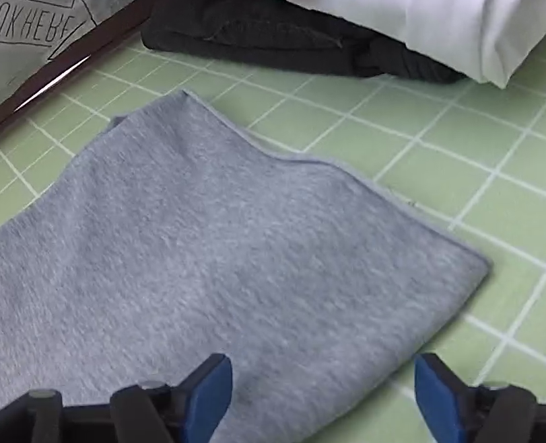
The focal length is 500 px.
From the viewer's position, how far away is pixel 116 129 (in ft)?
0.972

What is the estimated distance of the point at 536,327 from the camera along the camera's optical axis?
0.551ft

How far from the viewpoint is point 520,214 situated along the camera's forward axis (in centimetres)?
20.5

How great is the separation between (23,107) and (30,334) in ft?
0.990

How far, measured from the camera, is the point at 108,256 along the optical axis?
24.0 centimetres

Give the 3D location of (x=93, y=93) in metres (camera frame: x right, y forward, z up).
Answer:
(-0.154, 0.401, 0.109)

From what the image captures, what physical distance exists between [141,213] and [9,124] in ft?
0.836

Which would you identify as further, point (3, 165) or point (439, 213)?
point (3, 165)

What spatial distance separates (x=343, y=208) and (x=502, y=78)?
0.102 metres

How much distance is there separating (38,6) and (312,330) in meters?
0.351

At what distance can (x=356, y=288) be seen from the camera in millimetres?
191

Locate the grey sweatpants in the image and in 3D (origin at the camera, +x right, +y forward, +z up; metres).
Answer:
(196, 243), at (-0.036, 0.230, -0.010)

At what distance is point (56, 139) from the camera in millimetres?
365

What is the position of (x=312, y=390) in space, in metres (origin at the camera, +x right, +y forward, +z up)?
(0.013, 0.163, -0.057)

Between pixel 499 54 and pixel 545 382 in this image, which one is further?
pixel 499 54

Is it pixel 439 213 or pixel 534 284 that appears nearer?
pixel 534 284

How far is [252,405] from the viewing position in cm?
16.0

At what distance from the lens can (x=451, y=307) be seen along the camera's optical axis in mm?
179
